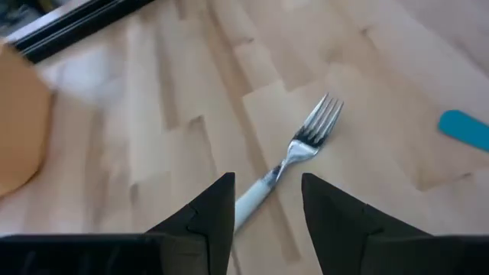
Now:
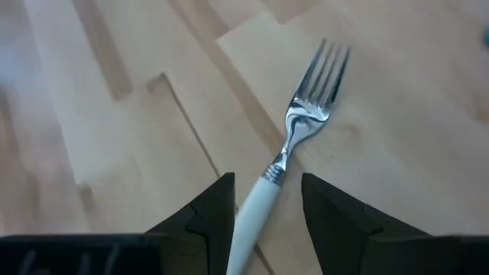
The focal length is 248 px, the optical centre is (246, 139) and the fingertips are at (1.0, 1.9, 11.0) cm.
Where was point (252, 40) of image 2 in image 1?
[266, 100]
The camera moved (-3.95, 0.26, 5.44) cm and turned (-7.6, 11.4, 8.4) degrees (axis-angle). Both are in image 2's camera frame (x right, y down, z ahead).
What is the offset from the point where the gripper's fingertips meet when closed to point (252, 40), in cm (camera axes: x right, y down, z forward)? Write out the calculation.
Match in image 1: (266, 100)
Lens distortion: small
Without the rotation = (266, 100) rotated by (7.6, -11.4, -8.4) degrees = (208, 66)
Shift in x = 208 − 252 = -44 px
Pixels from centre = 208 − 246 = -38 px
Depth = (focal length × move right − pixels from centre × move ahead) / shift = (248 × (-3.95) − (-38) × 5.44) / (-44) = (-979.6 − (-206.72)) / (-44) = -772.88 / (-44) = 17.6 cm
Right of the camera = (x − centre x) × depth / focal length = (252 − 246) × 17.6 / 248 = 0.4 cm
Down from the camera = (y − centre y) × depth / focal length = (40 − 139) × 17.6 / 248 = -7.0 cm
Offset = (right, down, depth) − fingertips = (0.4, -7.0, 17.6) − (1.0, 1.9, 11.0) = (-0.6, -8.9, 6.6) cm
Between the fingers? no
